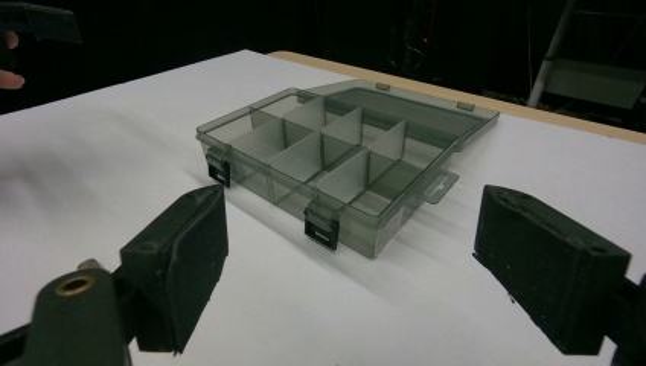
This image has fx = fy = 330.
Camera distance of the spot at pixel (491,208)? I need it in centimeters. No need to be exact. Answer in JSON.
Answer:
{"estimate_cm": 9}
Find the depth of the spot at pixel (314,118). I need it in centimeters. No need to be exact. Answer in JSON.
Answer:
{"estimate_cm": 35}
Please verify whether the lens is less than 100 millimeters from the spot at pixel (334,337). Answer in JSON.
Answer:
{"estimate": false}
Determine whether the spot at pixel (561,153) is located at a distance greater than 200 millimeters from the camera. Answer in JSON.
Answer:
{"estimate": true}
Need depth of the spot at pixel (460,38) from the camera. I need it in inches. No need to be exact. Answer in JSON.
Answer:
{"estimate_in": 62}
